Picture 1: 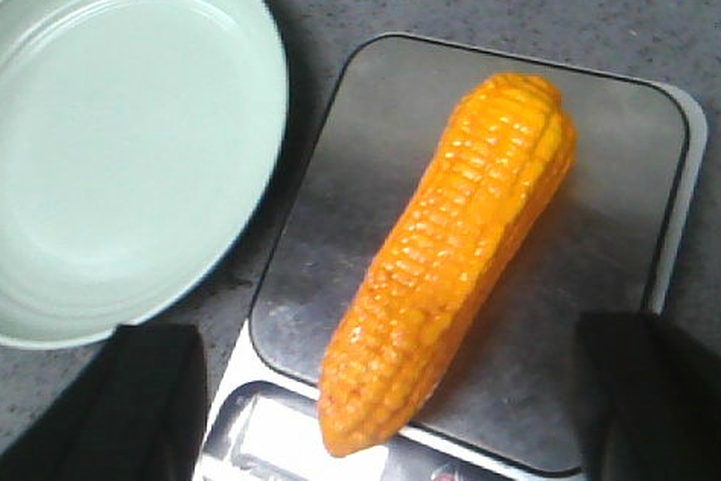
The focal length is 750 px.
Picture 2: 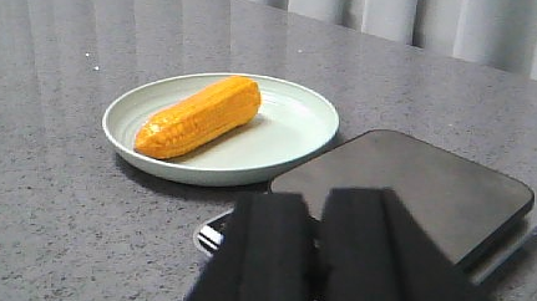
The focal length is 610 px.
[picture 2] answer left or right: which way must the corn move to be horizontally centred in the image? right
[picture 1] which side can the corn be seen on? right
